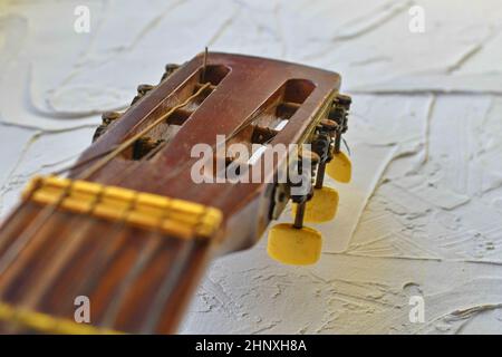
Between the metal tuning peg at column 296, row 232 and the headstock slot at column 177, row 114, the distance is 2 inches.
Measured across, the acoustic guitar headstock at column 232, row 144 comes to 3 inches.
